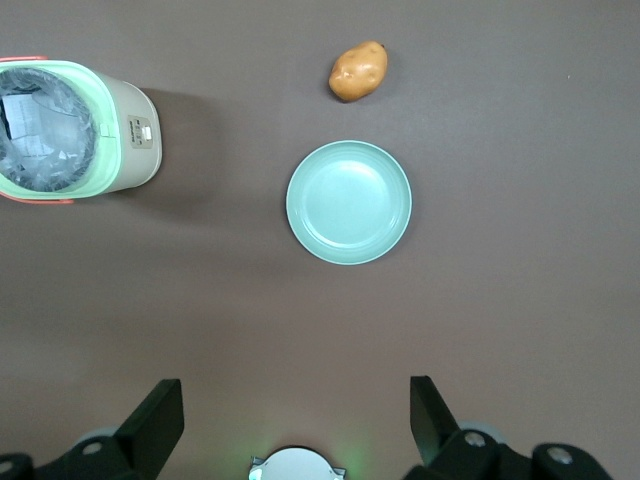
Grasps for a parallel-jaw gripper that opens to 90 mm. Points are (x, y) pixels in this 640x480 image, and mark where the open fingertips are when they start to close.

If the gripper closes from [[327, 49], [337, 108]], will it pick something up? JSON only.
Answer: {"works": false, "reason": "slips"}

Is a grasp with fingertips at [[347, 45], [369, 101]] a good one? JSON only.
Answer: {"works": true}

